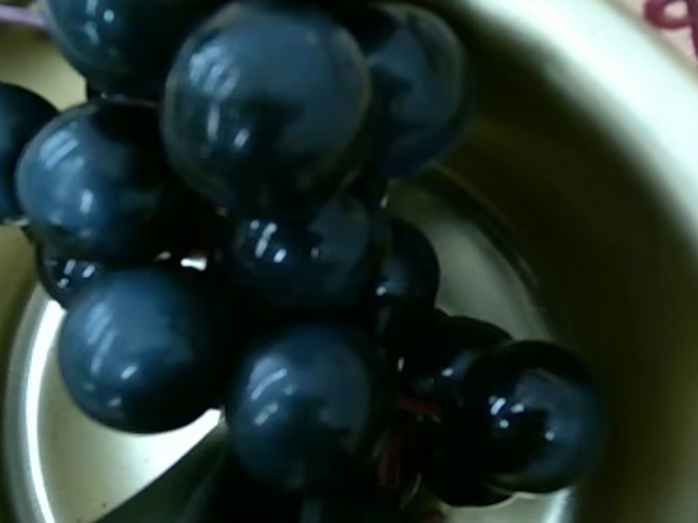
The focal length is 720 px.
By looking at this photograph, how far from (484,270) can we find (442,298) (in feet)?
0.033

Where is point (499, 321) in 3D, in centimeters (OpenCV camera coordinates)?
(3.0, 1.2, 14.3)

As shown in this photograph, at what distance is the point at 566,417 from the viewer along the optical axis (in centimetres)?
9.6

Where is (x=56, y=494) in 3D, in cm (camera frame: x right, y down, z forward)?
(-6.4, 5.1, 15.9)

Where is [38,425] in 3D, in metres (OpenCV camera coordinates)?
(-0.068, 0.036, 0.159)

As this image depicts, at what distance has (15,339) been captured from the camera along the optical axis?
0.158 m

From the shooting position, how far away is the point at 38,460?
0.159m

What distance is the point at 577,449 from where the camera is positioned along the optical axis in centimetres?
9.6

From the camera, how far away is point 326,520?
0.269 feet

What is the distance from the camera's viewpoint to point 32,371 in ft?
0.521

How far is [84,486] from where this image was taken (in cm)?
15.8

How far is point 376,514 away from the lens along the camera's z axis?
85 mm

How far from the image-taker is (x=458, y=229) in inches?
5.67
